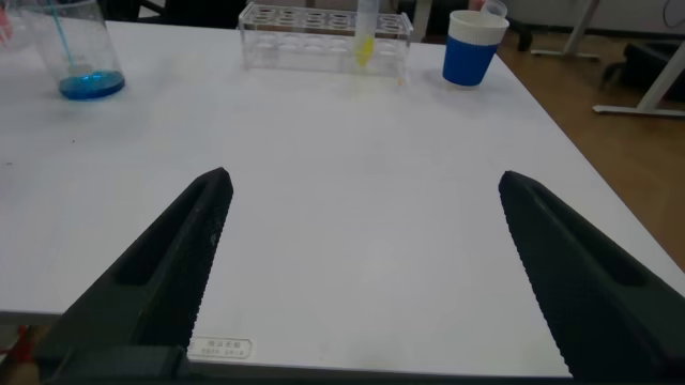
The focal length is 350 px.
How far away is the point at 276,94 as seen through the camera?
1.515ft

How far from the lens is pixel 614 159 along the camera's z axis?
5.614ft

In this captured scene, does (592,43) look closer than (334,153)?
No

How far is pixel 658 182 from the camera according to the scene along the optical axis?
1.601 metres

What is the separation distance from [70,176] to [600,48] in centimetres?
377.2

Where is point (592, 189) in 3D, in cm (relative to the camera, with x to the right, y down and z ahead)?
(26.5, -0.7, 36.1)

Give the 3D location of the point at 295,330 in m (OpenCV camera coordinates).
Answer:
(-0.029, 0.090, 0.231)

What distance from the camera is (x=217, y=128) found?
39.7 centimetres

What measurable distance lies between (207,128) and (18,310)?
0.235 metres

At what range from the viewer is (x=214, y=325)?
229mm

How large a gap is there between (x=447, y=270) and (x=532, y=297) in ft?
0.211

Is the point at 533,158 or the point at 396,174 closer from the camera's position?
the point at 396,174

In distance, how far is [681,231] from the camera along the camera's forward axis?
137.5cm

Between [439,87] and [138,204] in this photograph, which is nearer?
[138,204]

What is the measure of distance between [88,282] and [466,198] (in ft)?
1.057

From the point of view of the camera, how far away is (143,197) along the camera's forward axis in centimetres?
31.0

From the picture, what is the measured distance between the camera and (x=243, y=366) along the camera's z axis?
0.696 ft

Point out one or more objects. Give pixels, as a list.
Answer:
- beaker (80, 48)
